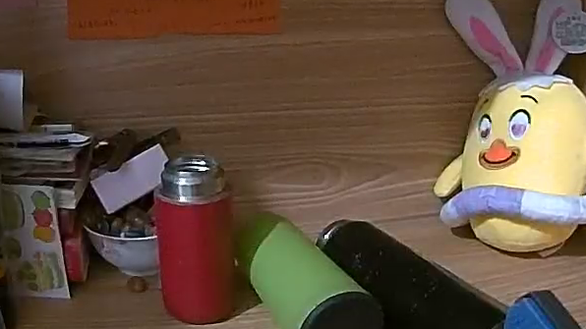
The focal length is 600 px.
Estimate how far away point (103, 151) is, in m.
0.541
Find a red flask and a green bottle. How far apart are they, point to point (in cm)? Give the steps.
Red flask: at (195, 242), depth ≈ 45.1 cm
Green bottle: at (306, 286), depth ≈ 41.3 cm
Offset across the image ≈ 8.5 cm
Depth offset = 45.1 - 41.3 = 3.8 cm
Distance = √(offset across the image² + depth offset²) = √(8.5² + 3.8²) = 9.3 cm
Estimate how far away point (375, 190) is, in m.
0.665
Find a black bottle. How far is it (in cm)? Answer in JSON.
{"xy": [419, 305], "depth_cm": 39.4}
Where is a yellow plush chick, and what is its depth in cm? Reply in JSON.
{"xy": [527, 168], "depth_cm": 52.3}
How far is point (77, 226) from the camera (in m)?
0.510
